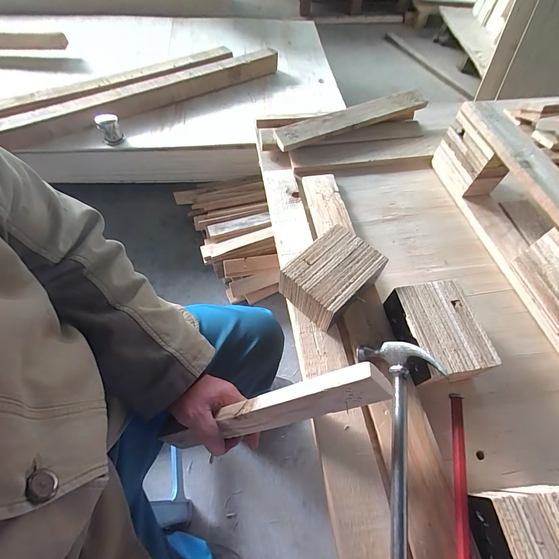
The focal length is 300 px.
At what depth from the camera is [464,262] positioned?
19.95 inches

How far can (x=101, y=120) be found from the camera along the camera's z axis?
3.645 ft

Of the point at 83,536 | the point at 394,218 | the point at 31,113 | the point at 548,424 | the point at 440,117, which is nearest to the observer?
the point at 83,536

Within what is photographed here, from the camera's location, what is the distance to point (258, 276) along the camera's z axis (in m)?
1.119

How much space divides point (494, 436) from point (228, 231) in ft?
3.316

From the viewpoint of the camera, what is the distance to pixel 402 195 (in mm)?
594

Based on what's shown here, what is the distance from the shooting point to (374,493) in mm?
321

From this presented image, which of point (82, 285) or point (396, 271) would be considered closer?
point (82, 285)

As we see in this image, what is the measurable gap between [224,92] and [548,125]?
1.389 m

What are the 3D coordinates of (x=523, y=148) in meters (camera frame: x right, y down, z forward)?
(0.387, -0.208, 0.479)

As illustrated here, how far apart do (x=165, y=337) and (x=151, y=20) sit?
2374mm

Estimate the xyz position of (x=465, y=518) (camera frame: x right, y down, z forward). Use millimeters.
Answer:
(188, 242, 305)

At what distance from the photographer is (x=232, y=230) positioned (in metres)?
1.182

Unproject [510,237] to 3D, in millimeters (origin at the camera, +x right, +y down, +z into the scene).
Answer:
(400, -73, 523)

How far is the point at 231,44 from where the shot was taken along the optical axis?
2.077 m

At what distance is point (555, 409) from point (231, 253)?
94.9 cm

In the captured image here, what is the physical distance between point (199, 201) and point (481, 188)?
3.618 feet

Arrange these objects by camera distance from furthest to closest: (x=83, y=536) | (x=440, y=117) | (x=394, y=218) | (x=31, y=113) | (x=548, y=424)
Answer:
(x=31, y=113) > (x=440, y=117) > (x=394, y=218) > (x=548, y=424) > (x=83, y=536)

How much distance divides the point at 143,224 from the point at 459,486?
131.0cm

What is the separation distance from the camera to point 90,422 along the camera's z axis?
26.8cm

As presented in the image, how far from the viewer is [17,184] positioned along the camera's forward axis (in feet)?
0.856

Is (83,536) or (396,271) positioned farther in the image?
(396,271)
